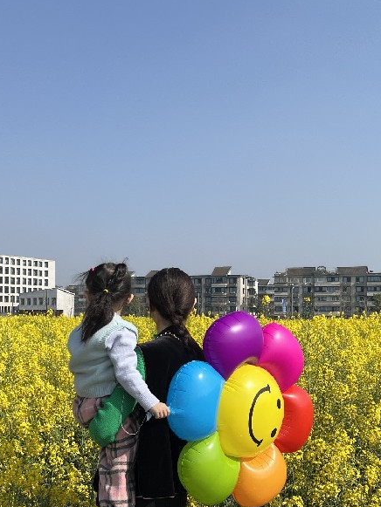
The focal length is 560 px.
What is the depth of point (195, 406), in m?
2.105
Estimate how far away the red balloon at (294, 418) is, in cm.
259.0
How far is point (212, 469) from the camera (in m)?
2.193
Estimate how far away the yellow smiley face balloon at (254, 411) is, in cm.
224.4
